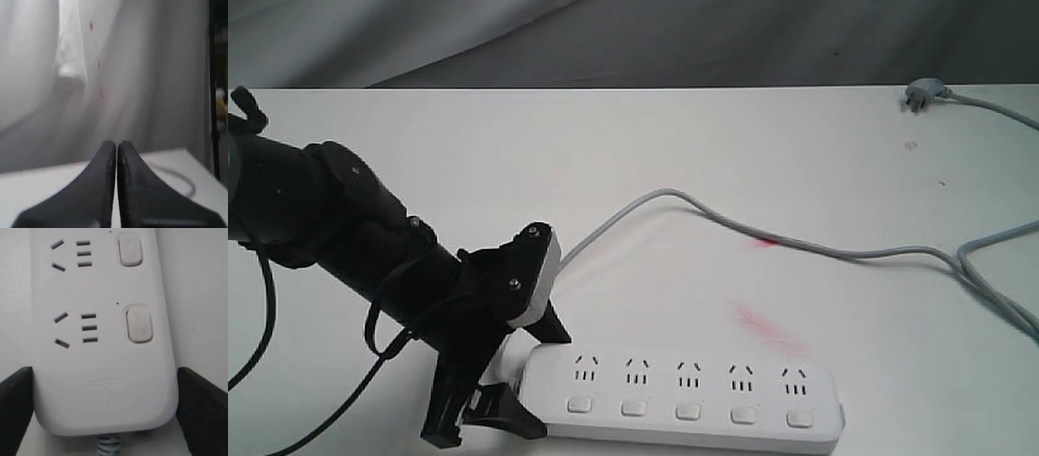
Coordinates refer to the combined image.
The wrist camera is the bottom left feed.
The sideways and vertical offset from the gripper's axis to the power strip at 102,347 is 0 centimetres left and 3 centimetres up.
